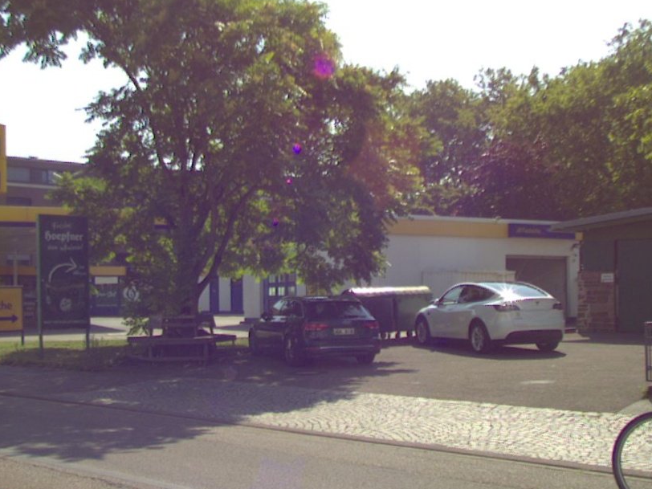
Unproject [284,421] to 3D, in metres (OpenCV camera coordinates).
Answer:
(-0.52, 2.19, 10.09)

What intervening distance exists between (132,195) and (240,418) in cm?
999

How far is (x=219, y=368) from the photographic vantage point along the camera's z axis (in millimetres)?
16471

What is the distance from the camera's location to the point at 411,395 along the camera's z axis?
12.1 meters

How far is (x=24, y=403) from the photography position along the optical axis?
11.9 m

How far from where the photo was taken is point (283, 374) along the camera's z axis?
15149 mm

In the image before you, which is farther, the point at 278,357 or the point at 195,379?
the point at 278,357

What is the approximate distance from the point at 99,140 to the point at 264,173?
23.8 ft

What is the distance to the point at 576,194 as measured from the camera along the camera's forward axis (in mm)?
47432

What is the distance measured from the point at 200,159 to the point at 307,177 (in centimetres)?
426

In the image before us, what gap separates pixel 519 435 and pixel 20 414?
21.3 ft

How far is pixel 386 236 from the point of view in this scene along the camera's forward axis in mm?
19594

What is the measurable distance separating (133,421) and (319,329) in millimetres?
6042

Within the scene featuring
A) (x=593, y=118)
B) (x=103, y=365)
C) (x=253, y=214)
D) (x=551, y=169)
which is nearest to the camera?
(x=103, y=365)

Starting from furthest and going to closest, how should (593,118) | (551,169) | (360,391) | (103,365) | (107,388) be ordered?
(593,118), (551,169), (103,365), (107,388), (360,391)

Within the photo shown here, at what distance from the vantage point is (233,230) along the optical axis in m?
22.0

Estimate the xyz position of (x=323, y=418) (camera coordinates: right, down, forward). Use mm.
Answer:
(-22, 2186, 10281)

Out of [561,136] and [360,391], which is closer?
[360,391]

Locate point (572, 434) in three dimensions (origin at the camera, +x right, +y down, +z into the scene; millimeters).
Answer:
(2654, 2020, 8924)

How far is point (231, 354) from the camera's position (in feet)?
57.2

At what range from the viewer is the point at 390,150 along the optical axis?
68.3 feet

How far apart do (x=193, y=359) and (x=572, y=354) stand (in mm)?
8298

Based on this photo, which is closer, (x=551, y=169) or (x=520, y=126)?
(x=551, y=169)
